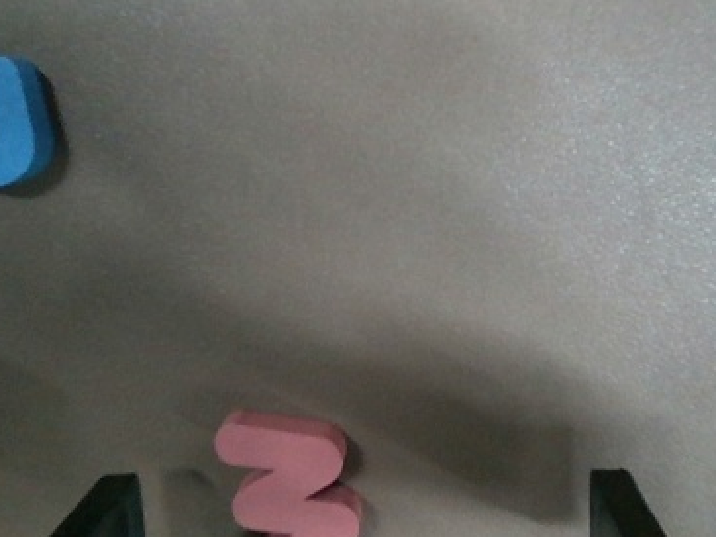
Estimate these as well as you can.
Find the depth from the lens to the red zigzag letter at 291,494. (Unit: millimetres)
154 millimetres, roughly.
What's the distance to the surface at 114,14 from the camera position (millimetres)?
I'd say 148 millimetres.
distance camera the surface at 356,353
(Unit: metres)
0.156 metres.
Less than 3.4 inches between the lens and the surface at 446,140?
no
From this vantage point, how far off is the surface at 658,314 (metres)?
About 0.149 metres.
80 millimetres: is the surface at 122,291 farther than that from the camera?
yes
